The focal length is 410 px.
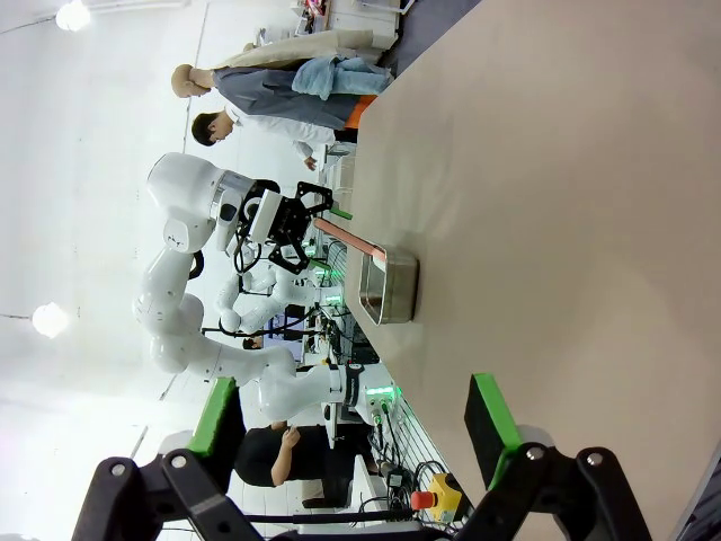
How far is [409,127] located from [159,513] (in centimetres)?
72.6

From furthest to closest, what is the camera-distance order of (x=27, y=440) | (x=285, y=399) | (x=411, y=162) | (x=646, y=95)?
(x=27, y=440)
(x=285, y=399)
(x=411, y=162)
(x=646, y=95)

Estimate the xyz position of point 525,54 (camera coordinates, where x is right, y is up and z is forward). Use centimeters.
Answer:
(16.6, 22.7, 35.1)

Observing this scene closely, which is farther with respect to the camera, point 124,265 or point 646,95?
point 124,265

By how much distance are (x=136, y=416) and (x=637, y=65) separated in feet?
14.049

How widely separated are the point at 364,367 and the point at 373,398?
0.308 ft

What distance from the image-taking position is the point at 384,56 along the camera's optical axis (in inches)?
175.89

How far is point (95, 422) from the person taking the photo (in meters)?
3.164

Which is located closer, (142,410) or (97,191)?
(142,410)

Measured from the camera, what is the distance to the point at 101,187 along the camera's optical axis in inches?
162.82

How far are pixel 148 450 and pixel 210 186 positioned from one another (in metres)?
3.243

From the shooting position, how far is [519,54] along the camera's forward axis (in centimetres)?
36.3

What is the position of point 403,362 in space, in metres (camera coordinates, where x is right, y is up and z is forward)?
(0.070, -0.144, 0.679)

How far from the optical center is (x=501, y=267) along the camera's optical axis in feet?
1.316

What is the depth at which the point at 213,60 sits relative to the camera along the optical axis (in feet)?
14.081

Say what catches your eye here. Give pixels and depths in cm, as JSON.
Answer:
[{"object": "bare table", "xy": [586, 203], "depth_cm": 27.9}, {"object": "pan", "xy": [389, 287], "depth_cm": 61.5}]

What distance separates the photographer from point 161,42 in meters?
4.048

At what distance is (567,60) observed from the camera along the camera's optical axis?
29.0 cm
